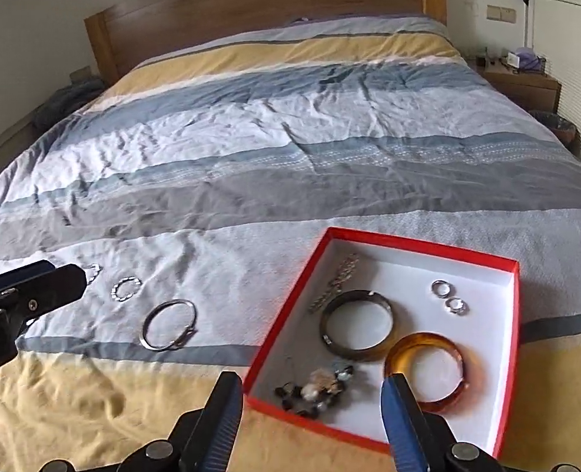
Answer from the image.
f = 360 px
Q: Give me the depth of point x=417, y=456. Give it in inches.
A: It's about 2.8 in away.
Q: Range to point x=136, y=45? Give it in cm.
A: 168.1 cm, roughly.
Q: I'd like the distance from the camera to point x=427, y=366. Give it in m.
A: 0.286 m.
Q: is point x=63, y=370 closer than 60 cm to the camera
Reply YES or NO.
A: YES
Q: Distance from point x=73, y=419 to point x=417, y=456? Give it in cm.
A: roughly 36.4 cm
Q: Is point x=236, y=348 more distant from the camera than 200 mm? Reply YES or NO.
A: YES
